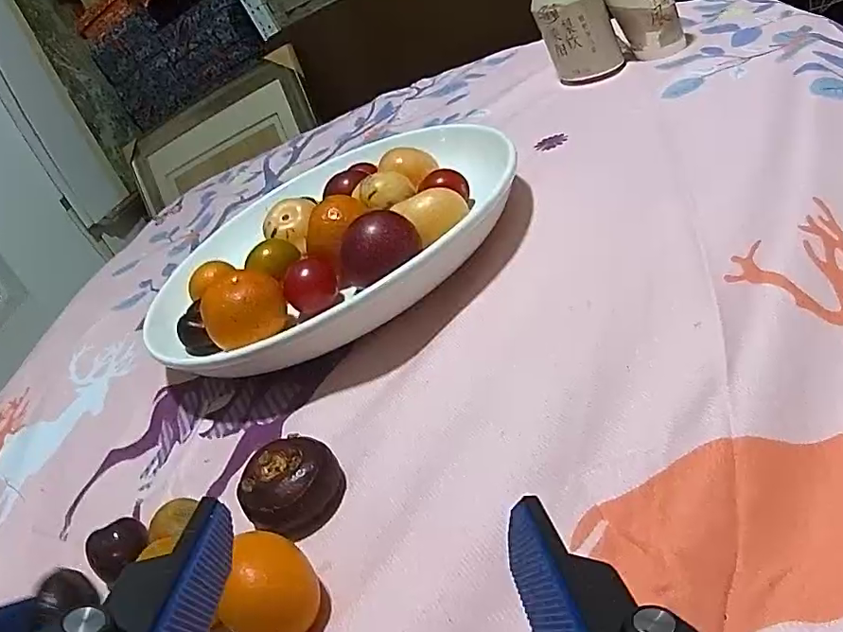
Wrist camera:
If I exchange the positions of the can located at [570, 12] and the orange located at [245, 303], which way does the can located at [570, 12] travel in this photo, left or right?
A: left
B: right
A
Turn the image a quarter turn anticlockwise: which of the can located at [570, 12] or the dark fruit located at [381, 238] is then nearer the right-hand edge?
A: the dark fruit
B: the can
A
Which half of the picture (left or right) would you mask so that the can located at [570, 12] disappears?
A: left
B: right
B
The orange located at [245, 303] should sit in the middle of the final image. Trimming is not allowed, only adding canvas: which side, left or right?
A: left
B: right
A
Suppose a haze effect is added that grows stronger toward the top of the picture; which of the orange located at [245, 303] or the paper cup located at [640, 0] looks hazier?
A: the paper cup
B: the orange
A
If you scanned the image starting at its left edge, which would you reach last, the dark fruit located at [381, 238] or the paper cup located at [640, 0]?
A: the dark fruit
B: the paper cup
B
